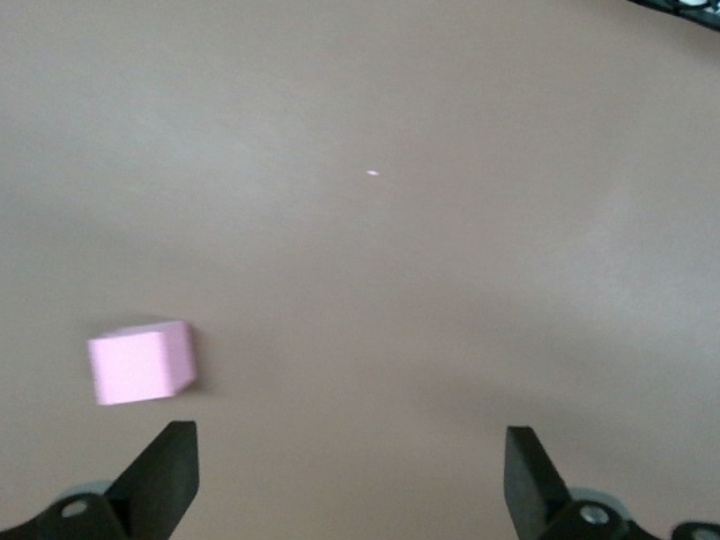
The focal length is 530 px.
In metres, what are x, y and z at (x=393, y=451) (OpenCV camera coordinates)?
(0.034, 0.181, 0.526)

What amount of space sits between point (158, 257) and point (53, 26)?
9.73 inches

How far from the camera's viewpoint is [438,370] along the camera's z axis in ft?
1.701

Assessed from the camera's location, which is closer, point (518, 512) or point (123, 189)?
point (518, 512)

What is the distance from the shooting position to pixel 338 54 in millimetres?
502

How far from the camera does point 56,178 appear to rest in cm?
52.5

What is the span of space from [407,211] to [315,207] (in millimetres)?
90

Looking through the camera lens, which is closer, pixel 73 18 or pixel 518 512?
pixel 518 512

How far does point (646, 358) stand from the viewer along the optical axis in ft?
1.664

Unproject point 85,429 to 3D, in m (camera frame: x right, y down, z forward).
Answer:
(-0.275, 0.161, 0.541)

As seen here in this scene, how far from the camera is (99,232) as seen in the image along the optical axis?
52.7cm

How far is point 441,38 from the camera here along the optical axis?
49.6 centimetres

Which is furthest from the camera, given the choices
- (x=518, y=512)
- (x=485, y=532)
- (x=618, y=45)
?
(x=485, y=532)

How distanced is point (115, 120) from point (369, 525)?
475 millimetres

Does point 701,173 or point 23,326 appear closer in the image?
point 701,173

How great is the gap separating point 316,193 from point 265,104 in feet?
0.328

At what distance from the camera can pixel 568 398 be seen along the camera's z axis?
1.686ft

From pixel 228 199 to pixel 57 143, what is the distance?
178 millimetres

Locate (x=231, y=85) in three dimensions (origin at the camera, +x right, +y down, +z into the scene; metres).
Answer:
(-0.124, -0.180, 0.510)

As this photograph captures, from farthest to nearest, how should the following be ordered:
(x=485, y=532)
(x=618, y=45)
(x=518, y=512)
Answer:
(x=485, y=532) → (x=618, y=45) → (x=518, y=512)

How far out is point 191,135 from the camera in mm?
515

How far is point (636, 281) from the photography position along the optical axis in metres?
0.502

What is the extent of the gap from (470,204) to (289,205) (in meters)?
0.177
